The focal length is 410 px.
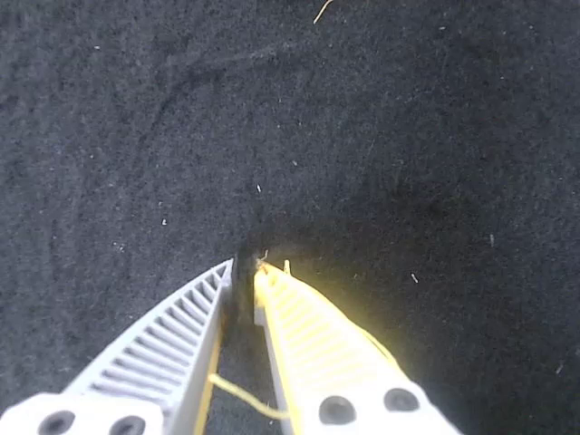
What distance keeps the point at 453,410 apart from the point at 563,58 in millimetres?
129

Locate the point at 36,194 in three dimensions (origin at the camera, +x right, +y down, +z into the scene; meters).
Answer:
(-0.087, -0.006, 0.148)

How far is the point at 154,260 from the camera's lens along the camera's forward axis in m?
0.143

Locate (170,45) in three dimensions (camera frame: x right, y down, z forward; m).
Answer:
(-0.041, -0.062, 0.153)

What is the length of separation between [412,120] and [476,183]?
0.031m

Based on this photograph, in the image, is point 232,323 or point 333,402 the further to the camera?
point 232,323

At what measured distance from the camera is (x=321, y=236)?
0.142m

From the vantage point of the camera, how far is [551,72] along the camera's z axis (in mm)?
147

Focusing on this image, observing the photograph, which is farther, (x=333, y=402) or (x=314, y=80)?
(x=314, y=80)

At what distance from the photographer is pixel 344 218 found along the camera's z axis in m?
0.143

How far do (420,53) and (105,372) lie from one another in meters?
0.141

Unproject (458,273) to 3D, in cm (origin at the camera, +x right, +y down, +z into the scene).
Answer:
(6.0, 2.1, 14.0)

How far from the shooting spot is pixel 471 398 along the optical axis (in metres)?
0.135

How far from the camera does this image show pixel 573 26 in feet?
0.490

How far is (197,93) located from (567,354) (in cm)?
15.5

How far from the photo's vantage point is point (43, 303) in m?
0.143

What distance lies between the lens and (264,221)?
0.472 feet

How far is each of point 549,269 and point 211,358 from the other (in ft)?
0.377

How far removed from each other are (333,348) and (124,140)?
0.105 metres

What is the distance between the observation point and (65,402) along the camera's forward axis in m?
0.074
